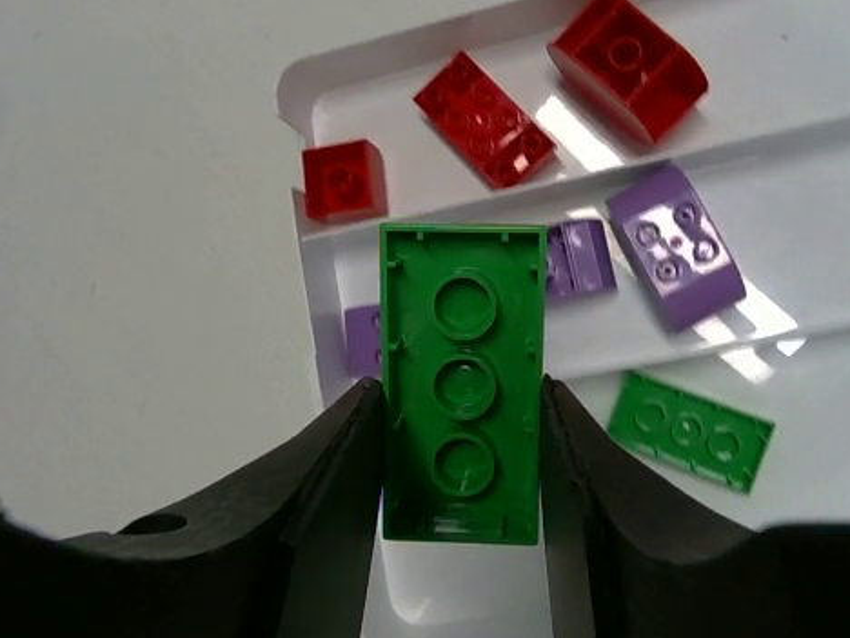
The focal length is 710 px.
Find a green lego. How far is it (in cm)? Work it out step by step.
Pixel: (464, 288)
Endpoints: (464, 226), (464, 540)
Span in pixels = 540 - 226 = 314 px
Actual span ≈ 6.2 cm
Depth = focal length * actual span / span in pixels = 710 * 6.2 / 314 = 14.0 cm
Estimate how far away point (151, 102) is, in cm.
37.2
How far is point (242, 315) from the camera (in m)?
0.357
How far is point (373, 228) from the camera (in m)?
0.325
